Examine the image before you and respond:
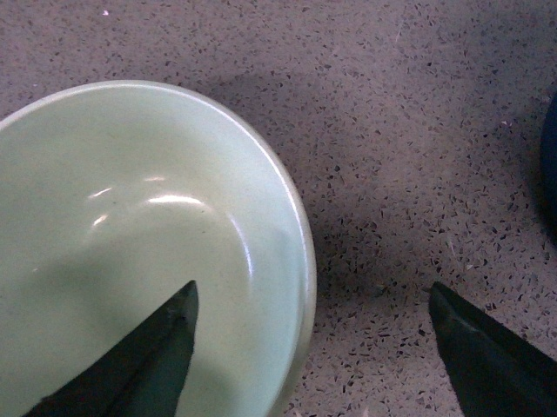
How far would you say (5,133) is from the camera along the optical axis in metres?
0.098

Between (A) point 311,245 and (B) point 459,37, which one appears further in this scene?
(B) point 459,37

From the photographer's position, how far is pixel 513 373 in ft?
0.228

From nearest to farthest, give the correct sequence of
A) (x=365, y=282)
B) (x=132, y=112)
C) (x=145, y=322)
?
1. (x=145, y=322)
2. (x=132, y=112)
3. (x=365, y=282)

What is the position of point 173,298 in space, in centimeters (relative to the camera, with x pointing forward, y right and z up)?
(9.1, -2.8, -2.2)

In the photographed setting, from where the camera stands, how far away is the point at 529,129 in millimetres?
143

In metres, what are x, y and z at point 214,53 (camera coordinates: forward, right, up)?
(0.164, -0.031, 0.076)

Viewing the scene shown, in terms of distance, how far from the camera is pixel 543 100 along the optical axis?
145 millimetres

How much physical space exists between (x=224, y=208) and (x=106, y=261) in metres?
0.056

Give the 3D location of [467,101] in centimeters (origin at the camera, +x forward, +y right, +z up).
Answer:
(14.8, 8.1, 4.8)

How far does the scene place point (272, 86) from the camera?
15.8 cm

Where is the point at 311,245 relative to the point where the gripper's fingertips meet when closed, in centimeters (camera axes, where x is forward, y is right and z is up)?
(-1.4, 0.0, 1.4)

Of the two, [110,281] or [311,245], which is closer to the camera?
[311,245]

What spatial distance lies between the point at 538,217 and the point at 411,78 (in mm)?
77

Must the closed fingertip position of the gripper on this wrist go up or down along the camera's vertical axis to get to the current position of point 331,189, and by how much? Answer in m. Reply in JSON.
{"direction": "up", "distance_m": 0.032}

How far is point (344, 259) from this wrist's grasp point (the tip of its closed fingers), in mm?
43

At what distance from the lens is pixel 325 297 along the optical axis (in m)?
0.136

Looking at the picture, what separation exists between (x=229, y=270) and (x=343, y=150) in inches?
2.73

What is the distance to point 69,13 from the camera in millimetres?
177

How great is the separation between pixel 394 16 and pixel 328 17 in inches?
1.20

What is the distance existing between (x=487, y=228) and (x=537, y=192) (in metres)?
0.025

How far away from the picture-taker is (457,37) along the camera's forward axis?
0.155 meters

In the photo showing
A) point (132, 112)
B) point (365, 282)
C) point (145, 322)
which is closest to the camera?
point (145, 322)

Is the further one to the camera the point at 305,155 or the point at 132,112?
the point at 305,155

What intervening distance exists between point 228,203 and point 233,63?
69 mm

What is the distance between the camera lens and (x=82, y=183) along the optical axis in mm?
131

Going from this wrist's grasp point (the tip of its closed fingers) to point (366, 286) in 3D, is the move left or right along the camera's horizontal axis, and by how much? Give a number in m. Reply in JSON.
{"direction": "right", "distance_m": 0.027}
